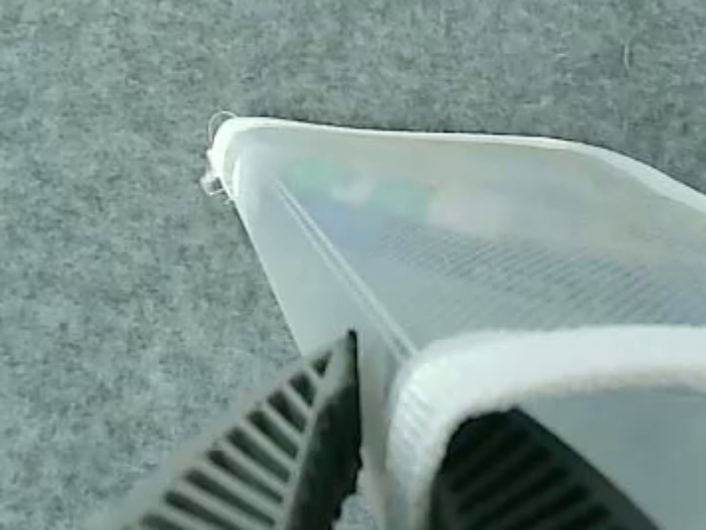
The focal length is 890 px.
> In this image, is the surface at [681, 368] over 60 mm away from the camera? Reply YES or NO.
YES
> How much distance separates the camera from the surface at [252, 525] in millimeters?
96
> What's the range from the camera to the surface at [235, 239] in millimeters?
324
